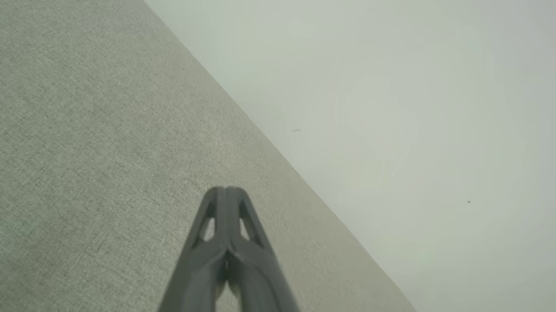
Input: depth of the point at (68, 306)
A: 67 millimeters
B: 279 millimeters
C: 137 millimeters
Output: C
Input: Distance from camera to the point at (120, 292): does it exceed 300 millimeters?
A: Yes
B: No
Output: B
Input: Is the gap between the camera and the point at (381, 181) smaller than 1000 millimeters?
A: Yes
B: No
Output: A
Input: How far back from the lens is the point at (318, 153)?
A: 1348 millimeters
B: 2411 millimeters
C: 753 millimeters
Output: C
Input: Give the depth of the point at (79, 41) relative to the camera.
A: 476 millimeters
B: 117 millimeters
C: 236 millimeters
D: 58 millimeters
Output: C
